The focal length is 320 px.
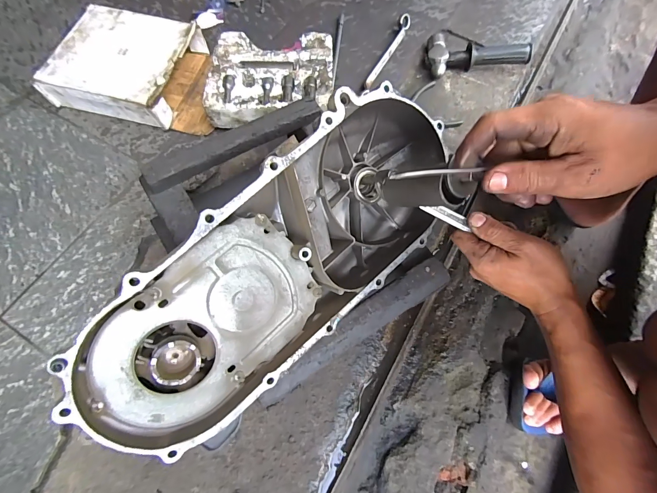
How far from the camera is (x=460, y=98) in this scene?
0.629 metres

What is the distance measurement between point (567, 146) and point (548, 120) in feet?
0.073

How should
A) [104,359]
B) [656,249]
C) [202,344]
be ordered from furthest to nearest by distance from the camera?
[656,249] > [202,344] > [104,359]

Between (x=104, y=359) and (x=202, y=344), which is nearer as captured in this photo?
(x=104, y=359)

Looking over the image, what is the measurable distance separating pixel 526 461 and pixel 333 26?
34.03 inches

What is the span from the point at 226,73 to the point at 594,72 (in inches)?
30.65

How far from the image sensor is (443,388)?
1.492 feet

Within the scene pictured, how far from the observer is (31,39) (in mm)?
657

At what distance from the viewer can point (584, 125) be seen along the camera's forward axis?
205mm

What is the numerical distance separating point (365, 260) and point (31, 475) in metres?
0.477

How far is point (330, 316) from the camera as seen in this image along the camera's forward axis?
31.2 centimetres

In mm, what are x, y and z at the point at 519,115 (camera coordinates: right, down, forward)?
(131, -90, 218)

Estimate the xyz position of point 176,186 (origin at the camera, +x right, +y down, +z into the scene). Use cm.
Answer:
(-18.9, -7.5, 39.6)

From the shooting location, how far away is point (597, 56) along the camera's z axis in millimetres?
712

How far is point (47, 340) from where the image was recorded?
438 mm

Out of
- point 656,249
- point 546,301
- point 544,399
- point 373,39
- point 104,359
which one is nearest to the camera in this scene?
point 104,359

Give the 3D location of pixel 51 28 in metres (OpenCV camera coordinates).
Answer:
(-0.578, -0.455, 0.664)

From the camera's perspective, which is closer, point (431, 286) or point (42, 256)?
point (431, 286)

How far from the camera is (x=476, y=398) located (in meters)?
0.458

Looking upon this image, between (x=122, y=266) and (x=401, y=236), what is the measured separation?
1.348ft

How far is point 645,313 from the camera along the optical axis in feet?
1.639

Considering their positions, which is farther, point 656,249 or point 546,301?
point 656,249

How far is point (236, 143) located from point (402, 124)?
0.203m
